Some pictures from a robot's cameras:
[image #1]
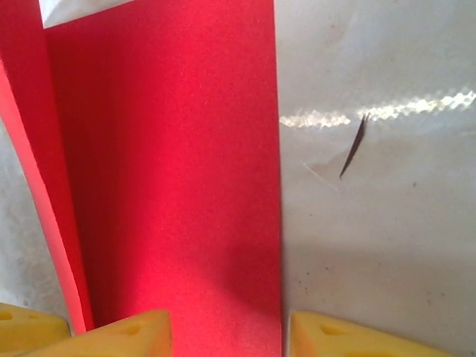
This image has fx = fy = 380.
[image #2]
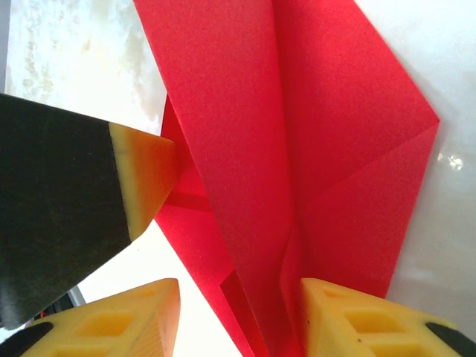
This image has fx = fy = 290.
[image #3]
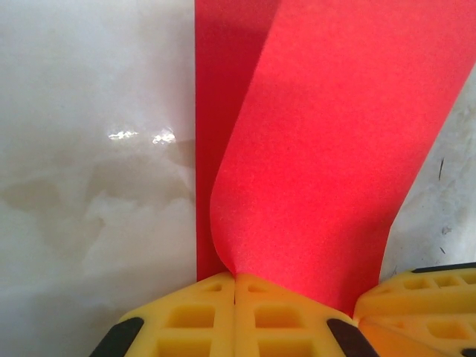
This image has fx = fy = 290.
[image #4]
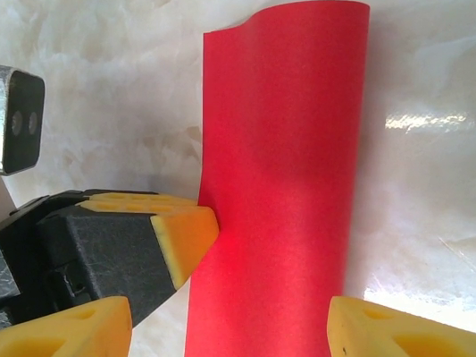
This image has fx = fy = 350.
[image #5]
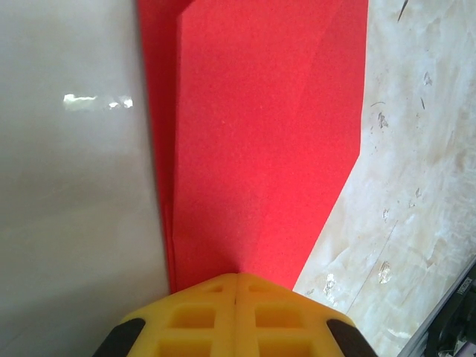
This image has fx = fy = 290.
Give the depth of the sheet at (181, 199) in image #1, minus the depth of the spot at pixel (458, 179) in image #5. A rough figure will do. -15cm
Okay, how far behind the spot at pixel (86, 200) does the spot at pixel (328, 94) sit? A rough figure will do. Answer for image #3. 3cm
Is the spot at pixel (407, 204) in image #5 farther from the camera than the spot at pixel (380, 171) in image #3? Yep
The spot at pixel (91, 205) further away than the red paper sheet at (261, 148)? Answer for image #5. Nope
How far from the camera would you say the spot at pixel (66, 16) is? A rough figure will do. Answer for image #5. 5cm
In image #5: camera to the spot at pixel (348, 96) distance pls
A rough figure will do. 11cm
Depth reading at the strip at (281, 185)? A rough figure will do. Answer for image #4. 13cm
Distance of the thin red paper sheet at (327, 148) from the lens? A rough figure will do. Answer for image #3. 10cm
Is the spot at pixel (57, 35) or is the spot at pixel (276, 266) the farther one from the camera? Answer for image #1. The spot at pixel (57, 35)
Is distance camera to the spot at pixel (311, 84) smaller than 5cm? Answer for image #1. Nope
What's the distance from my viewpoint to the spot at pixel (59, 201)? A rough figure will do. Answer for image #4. 16cm
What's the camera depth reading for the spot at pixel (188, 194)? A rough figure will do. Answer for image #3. 8cm
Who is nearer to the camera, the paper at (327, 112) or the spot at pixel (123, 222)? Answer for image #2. The spot at pixel (123, 222)
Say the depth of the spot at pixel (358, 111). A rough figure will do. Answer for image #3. 11cm
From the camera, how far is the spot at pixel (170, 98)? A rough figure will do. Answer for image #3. 7cm
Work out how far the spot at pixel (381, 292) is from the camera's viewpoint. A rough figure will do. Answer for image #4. 14cm
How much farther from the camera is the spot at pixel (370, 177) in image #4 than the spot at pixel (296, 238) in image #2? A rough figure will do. 3cm
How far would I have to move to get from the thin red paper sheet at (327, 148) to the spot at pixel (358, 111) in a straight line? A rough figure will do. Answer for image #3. 2cm
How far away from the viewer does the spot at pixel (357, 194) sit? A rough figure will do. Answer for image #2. 9cm
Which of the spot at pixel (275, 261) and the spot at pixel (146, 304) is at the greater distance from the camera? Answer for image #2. The spot at pixel (275, 261)
